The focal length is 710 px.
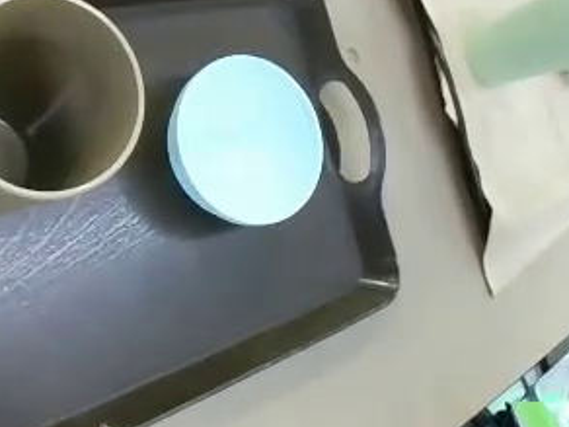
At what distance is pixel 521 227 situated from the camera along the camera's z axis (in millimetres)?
698

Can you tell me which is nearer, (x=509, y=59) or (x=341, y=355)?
(x=341, y=355)

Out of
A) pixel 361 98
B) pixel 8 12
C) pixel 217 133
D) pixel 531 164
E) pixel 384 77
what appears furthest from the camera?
pixel 531 164

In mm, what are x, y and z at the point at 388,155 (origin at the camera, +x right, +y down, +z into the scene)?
(91, -51, 615)

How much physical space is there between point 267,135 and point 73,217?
0.454ft

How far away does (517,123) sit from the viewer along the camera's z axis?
72.3 centimetres

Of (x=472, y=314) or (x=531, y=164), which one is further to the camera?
(x=531, y=164)

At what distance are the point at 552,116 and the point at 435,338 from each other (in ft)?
1.051

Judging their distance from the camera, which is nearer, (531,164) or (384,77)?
(384,77)

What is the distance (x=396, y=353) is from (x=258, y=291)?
5.94 inches

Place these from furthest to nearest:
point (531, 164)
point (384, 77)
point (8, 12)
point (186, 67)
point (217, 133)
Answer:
1. point (531, 164)
2. point (384, 77)
3. point (186, 67)
4. point (217, 133)
5. point (8, 12)

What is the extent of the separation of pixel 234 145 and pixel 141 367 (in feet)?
0.517

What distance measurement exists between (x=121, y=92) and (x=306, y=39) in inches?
11.18

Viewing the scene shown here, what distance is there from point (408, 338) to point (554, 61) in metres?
0.292

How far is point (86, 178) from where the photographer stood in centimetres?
30.4

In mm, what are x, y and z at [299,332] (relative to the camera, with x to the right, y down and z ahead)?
(10, 87, 516)

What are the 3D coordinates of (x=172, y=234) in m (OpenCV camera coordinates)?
(-0.077, 0.015, 0.478)

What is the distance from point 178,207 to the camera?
1.585ft

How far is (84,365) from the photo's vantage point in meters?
0.431

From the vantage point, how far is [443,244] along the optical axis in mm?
643

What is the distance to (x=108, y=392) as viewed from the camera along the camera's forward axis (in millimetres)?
438

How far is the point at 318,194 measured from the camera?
1.827ft

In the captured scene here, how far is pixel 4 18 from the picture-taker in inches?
11.07
